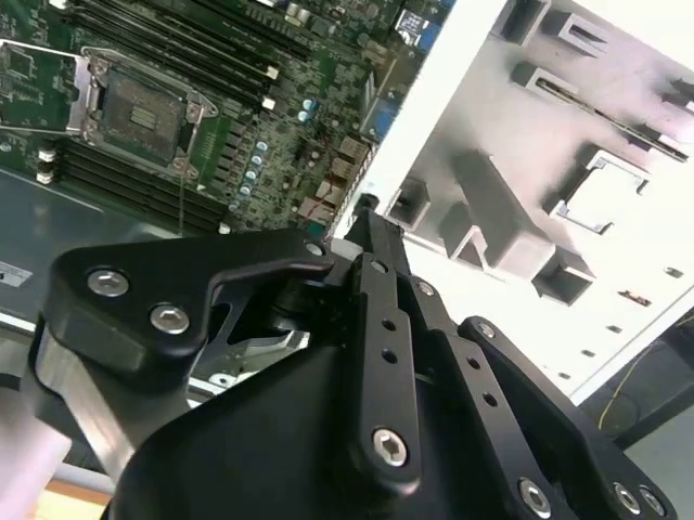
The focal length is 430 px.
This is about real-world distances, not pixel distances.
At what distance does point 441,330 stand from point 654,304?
1.441 ft

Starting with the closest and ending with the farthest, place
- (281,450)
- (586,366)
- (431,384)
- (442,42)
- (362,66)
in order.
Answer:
(281,450) → (431,384) → (442,42) → (362,66) → (586,366)

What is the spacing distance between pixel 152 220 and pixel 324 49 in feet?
0.687

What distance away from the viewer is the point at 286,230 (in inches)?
4.48

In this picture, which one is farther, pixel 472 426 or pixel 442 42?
pixel 442 42

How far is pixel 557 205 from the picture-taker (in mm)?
355

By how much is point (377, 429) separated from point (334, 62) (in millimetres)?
294

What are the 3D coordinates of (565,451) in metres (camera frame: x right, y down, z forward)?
(0.047, 0.042, 0.091)

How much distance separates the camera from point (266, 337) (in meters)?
0.108

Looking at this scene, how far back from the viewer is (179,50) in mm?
305

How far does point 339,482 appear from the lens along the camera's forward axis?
0.061 metres

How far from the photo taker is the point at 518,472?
0.224 feet

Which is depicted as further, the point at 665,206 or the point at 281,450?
the point at 665,206

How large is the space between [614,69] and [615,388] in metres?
1.696

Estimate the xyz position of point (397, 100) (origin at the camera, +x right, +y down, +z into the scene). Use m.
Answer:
(0.026, -0.078, 0.212)

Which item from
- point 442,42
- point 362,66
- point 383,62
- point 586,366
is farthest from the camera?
point 586,366

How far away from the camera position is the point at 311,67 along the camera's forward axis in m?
0.309

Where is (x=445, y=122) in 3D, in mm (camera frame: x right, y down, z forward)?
(79, -106, 337)

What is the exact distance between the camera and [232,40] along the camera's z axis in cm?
30.0

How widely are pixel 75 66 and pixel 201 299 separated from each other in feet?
1.078

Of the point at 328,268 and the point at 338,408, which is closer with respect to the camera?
the point at 338,408

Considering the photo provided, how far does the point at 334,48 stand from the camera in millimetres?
302

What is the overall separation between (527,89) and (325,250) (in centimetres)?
25.6
